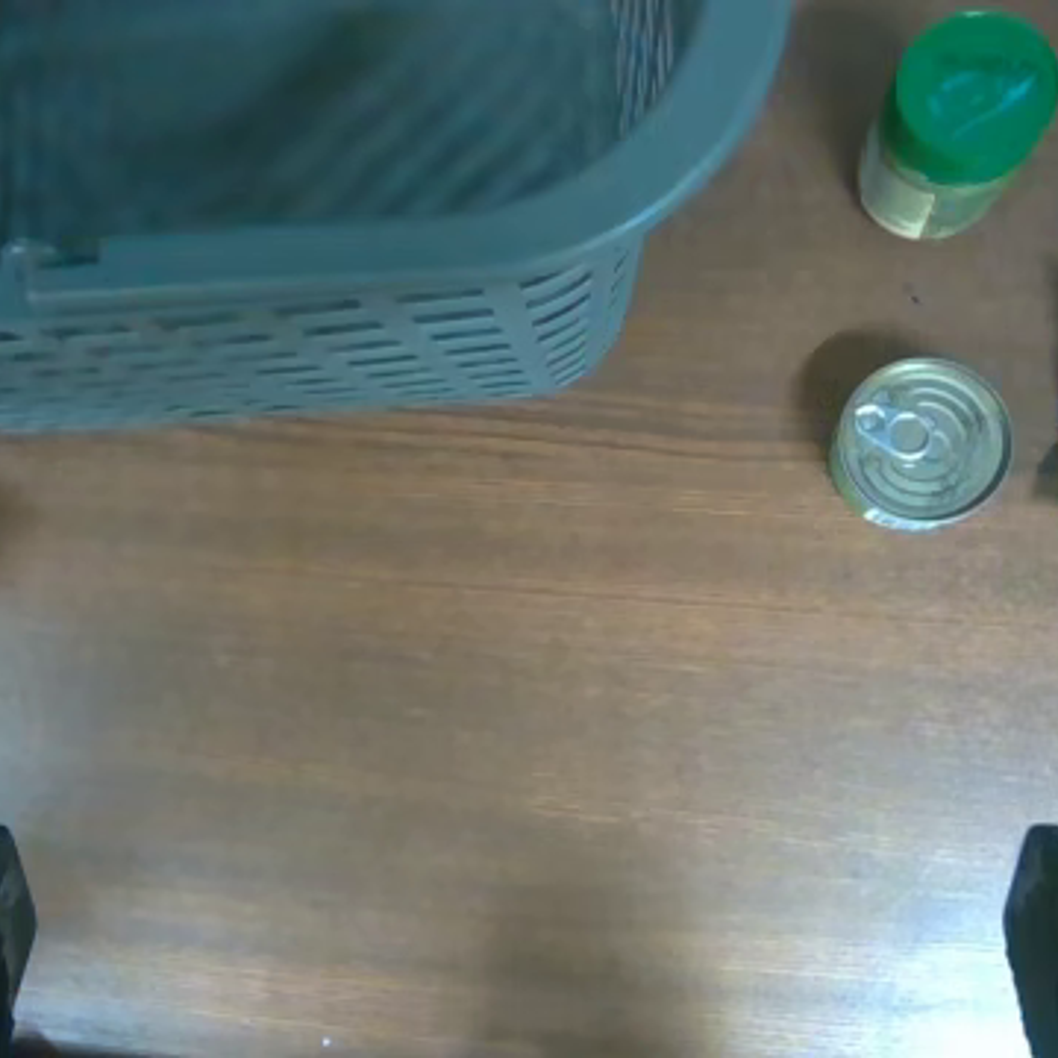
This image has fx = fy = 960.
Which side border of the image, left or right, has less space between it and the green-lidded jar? Right
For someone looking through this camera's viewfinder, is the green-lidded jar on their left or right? Right
